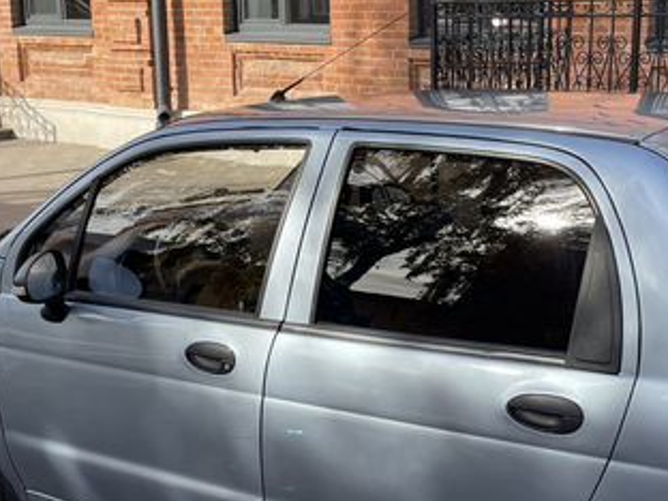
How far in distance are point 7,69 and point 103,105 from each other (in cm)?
205

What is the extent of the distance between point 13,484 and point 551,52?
6828 millimetres

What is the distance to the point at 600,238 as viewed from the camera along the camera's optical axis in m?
2.74

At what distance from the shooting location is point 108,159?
3.88 m

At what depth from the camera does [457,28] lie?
33.1 ft

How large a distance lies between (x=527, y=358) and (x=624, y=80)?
26.0 feet

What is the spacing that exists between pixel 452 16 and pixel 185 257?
22.9 feet

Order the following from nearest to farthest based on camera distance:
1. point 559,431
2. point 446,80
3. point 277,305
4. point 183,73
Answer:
point 559,431 < point 277,305 < point 446,80 < point 183,73

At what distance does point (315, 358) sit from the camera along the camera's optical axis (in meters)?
3.16

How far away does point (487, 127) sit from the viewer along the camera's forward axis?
3.05m

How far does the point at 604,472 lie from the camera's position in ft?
8.67

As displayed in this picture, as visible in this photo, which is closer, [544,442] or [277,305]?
[544,442]

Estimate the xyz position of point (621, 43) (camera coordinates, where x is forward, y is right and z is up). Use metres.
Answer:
(10.44, 2.57, 1.84)

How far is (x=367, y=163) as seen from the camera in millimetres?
3232

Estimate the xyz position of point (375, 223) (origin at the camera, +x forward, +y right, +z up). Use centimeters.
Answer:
(318, 11, 7)

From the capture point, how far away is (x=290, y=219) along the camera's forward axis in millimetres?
3330

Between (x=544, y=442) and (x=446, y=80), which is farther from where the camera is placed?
(x=446, y=80)

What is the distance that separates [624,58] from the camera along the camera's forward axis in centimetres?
1042

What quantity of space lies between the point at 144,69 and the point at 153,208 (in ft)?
35.9

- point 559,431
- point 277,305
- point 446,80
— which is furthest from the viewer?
point 446,80

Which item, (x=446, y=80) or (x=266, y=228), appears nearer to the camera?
(x=266, y=228)

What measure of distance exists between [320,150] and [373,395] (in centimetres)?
72

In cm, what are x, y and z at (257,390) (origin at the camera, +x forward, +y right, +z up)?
(328, -21, -39)
